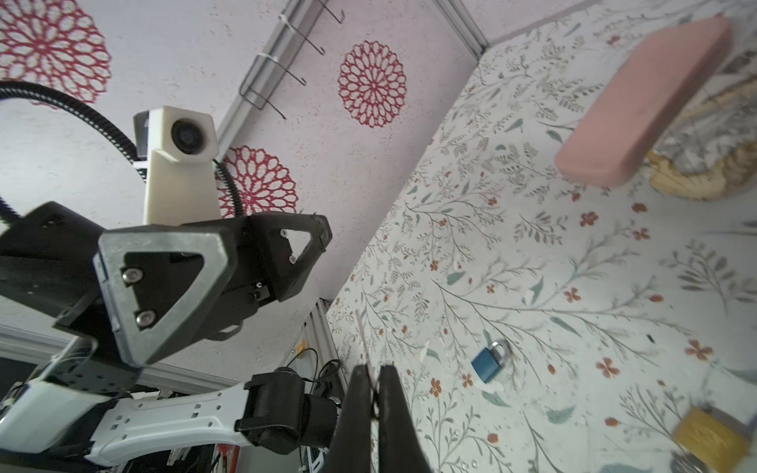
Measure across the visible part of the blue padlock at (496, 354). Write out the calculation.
Real size ≈ 4.4 cm
Edge pixels: (477, 374), (507, 344)
Size in the image = √((507 - 477)² + (374 - 344)²) = 42 px
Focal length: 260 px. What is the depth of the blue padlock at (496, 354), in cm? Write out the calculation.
Distance from the camera = focal length · real size / size in the image = 260 · 4.4 / 42 = 27.2 cm
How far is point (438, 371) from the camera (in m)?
0.335
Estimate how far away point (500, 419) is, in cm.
25.9
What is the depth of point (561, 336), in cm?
25.1
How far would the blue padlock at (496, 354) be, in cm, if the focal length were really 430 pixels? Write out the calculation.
Distance from the camera = focal length · real size / size in the image = 430 · 4.4 / 42 = 45.0 cm
